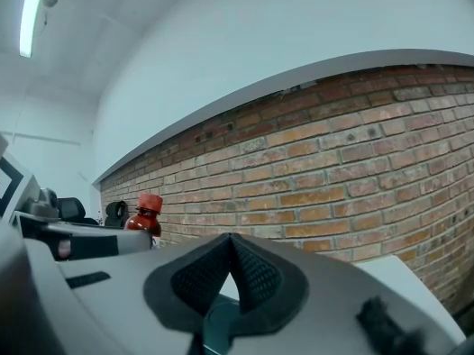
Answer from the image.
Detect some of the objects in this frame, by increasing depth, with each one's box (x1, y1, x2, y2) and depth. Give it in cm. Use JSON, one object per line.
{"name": "red bottle", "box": [123, 193, 163, 247], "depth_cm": 14.7}
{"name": "black office chair", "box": [105, 201, 127, 228], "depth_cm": 97.9}

